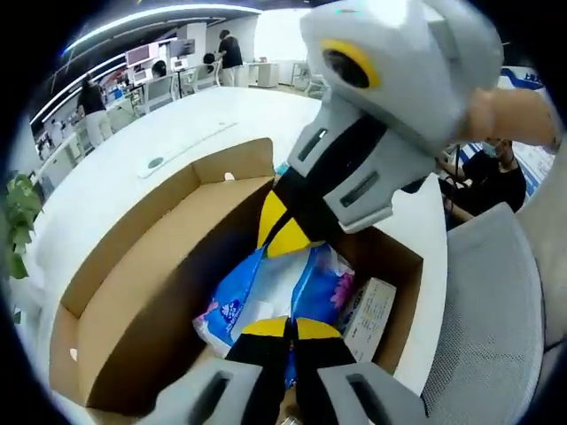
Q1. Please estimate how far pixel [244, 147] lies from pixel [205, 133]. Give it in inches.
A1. roughly 12.6 inches

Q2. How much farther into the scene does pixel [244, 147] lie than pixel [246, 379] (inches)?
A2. roughly 5.1 inches

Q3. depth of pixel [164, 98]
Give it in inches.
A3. roughly 59.6 inches

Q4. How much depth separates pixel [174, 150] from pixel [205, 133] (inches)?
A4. roughly 2.0 inches

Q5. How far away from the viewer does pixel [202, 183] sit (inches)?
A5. roughly 9.7 inches

